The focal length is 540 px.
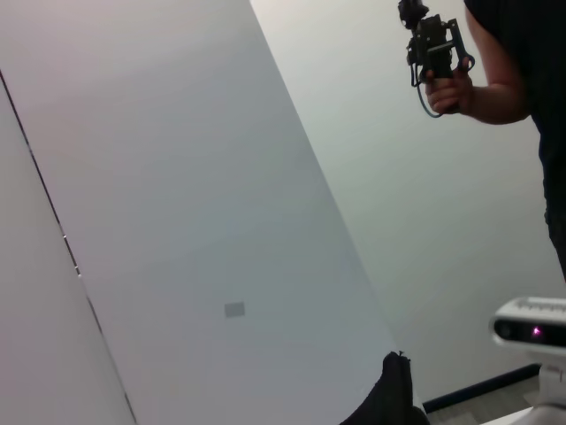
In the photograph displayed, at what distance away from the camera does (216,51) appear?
812mm

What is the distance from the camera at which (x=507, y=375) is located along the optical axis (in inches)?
84.70

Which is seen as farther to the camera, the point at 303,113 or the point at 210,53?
the point at 303,113

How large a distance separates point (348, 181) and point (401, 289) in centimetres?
48.1

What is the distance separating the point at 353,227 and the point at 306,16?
0.863 metres

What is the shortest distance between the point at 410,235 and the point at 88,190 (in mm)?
1569

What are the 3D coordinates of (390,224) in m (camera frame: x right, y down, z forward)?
(0.454, 0.037, 2.161)

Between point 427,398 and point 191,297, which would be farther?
point 427,398

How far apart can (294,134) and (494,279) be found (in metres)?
1.614

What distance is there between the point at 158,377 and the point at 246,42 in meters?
0.516

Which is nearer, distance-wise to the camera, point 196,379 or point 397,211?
point 196,379

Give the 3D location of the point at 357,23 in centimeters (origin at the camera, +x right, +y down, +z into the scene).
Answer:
(31.8, -75.9, 214.7)

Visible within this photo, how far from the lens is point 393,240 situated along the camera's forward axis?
216.1 cm

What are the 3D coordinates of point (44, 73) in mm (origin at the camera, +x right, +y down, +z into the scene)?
(-355, -218, 832)

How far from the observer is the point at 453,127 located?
2.138 m

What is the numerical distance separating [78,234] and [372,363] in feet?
1.566

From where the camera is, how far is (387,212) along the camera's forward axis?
2160 mm

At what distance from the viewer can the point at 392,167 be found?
7.072 feet

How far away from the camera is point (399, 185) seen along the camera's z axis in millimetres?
2155

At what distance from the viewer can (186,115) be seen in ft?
2.666

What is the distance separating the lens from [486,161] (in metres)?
2.132
